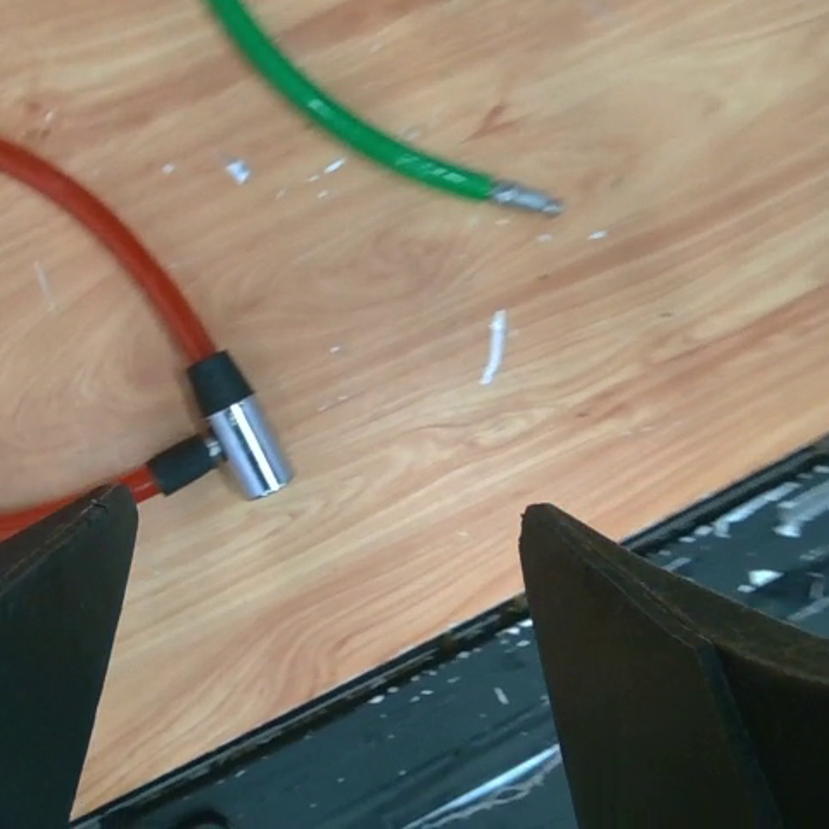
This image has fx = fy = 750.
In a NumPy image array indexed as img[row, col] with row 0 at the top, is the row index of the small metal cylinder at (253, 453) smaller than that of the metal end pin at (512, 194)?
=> no
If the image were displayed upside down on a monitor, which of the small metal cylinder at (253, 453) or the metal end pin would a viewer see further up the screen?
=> the small metal cylinder
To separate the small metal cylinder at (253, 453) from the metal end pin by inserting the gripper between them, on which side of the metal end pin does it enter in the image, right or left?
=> left
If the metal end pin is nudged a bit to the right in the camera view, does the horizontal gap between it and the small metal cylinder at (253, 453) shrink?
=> no
